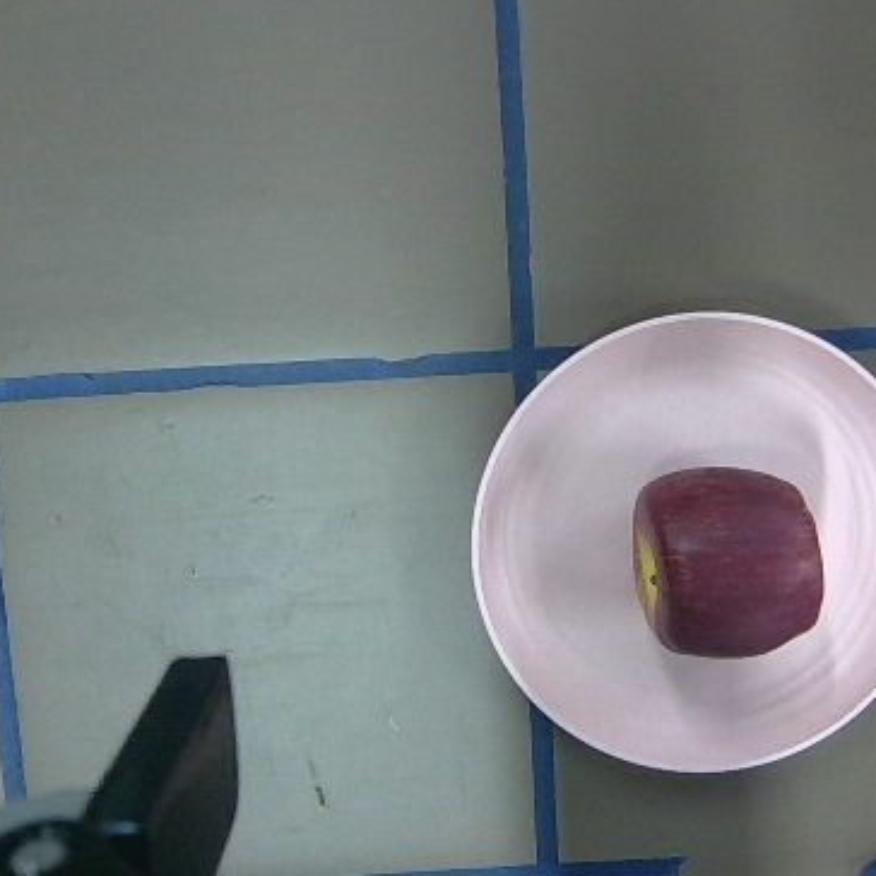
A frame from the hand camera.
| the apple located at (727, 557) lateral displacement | 7 centimetres to the right. |
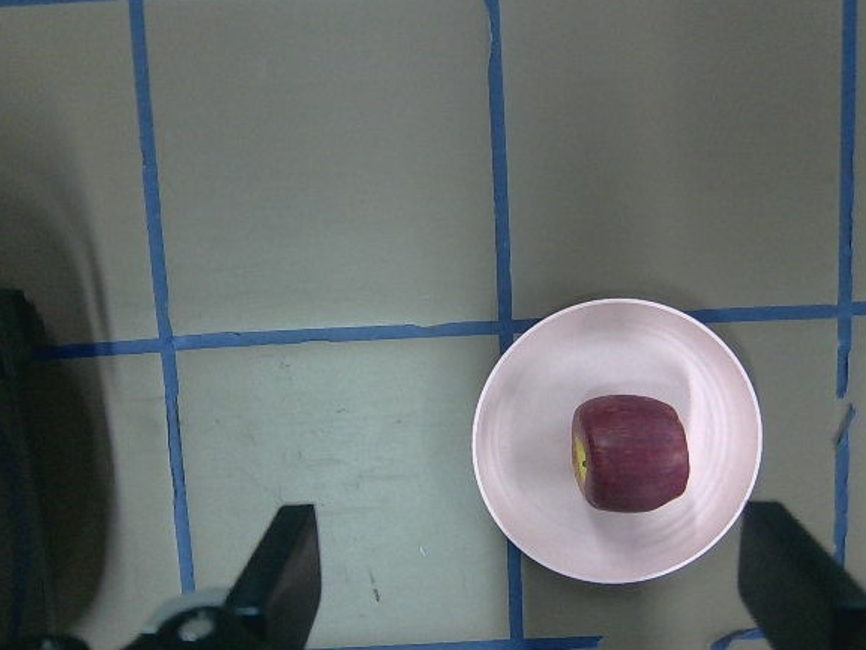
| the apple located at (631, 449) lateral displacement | 7 centimetres to the right. |
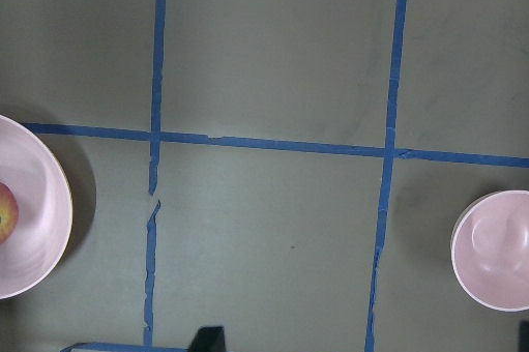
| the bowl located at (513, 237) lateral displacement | 18 centimetres to the right. |
